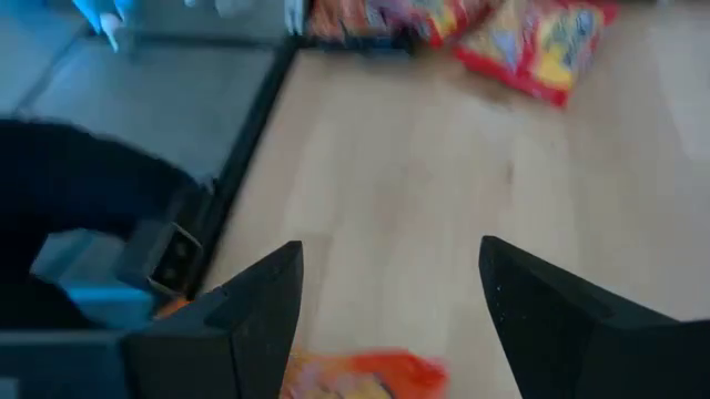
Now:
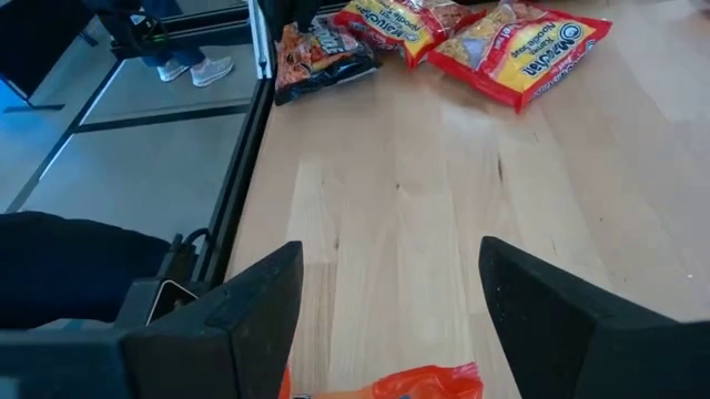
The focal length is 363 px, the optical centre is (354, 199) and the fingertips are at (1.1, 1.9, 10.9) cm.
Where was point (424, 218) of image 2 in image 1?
[424, 207]
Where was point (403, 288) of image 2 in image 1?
[393, 272]
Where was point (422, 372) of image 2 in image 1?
[397, 357]
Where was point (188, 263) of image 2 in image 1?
[193, 205]
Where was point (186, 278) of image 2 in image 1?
[192, 220]
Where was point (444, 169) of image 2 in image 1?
[454, 160]
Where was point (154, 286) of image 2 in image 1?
[162, 234]
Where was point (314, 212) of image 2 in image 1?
[319, 182]
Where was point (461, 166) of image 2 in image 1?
[471, 160]
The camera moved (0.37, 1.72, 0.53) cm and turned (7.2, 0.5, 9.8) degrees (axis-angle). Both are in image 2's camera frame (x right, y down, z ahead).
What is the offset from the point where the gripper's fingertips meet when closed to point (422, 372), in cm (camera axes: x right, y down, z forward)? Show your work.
Match in image 1: (397, 357)
Lens distortion: small
With the camera's turn undone = (397, 357) rotated by (-7.2, -0.5, -9.8) degrees = (428, 404)
Parallax in y = 404 − 372 = 32 px
Pixels from centre = 404 − 199 = 205 px
Depth = (focal length × move down − pixels from centre × move ahead) ÷ parallax = (363 × 1.72 − 205 × 0.53) ÷ 32 = (624.36 − 108.65) ÷ 32 = 515.71 ÷ 32 = 16.1 cm
Right of the camera = (x − centre x) × depth ÷ focal length = (422 − 354) × 16.1 ÷ 363 = 3.0 cm
Down from the camera = (y − centre y) × depth ÷ focal length = (372 − 199) × 16.1 ÷ 363 = 7.7 cm
From the fingertips = (right, down, depth) − fingertips = (3.0, 7.7, 16.1) − (1.1, 1.9, 10.9) = (1.9, 5.8, 5.2) cm
If I closed now, would that point be between the fingertips? no
